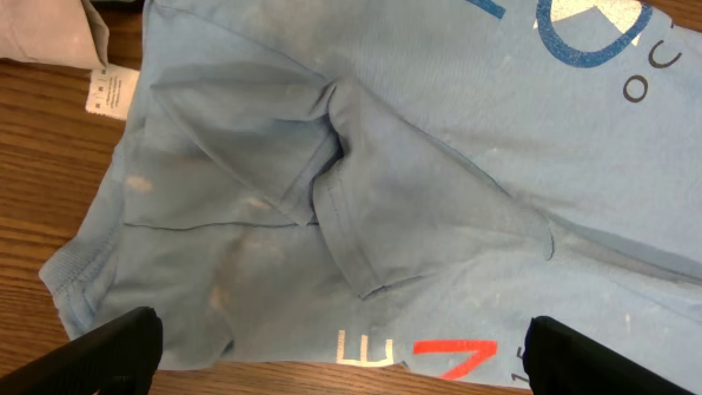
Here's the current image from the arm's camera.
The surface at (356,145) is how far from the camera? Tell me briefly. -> Its depth is about 21 centimeters.
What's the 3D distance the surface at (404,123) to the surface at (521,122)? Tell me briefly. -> Straight line: 7 centimeters.
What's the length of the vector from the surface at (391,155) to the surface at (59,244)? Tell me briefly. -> Estimated: 19 centimeters.
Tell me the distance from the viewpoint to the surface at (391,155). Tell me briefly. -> Depth: 21 centimeters.
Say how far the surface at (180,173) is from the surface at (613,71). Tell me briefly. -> It comes to 24 centimeters.
